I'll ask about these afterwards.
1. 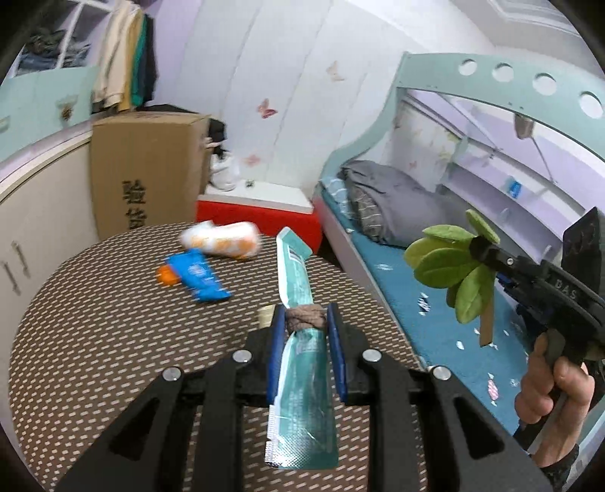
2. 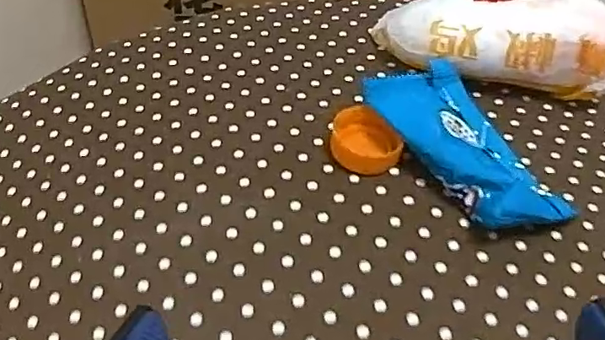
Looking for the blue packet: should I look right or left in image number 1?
left
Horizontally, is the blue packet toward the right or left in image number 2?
right
